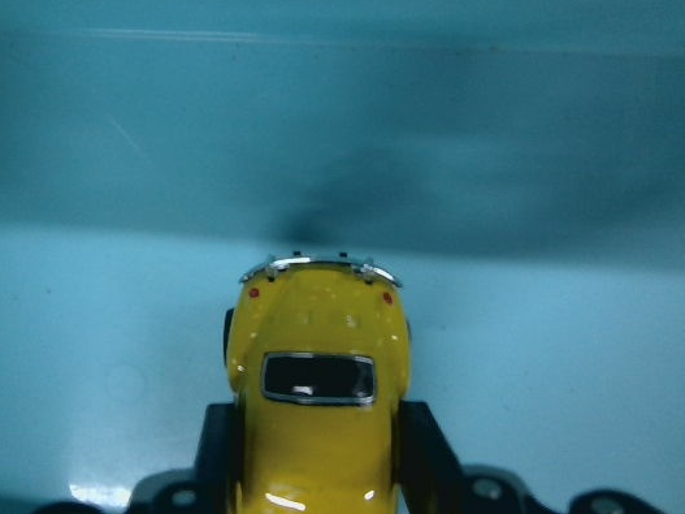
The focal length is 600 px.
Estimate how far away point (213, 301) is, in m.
0.192
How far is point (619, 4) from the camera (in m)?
0.132
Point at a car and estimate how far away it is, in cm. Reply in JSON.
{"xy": [319, 389], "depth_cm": 13.6}
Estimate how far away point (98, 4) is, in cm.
15.6
